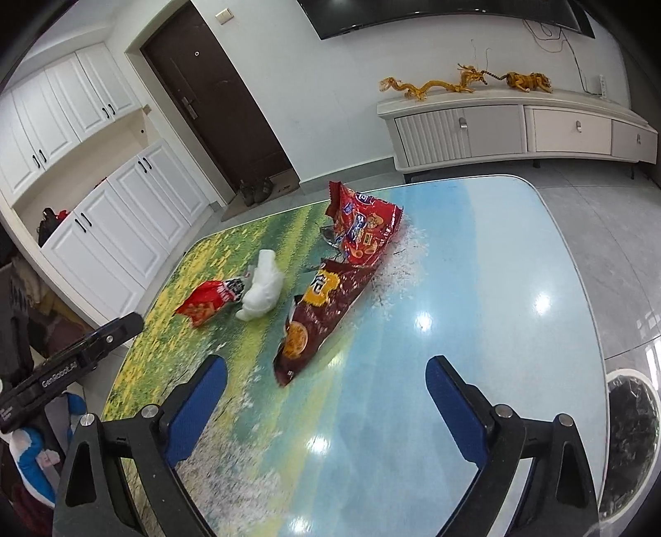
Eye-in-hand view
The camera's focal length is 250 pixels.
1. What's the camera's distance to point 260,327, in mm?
235
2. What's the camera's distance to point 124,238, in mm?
1363
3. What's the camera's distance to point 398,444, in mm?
123
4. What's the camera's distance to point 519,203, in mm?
190
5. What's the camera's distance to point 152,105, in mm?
1362
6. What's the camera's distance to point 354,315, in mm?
198
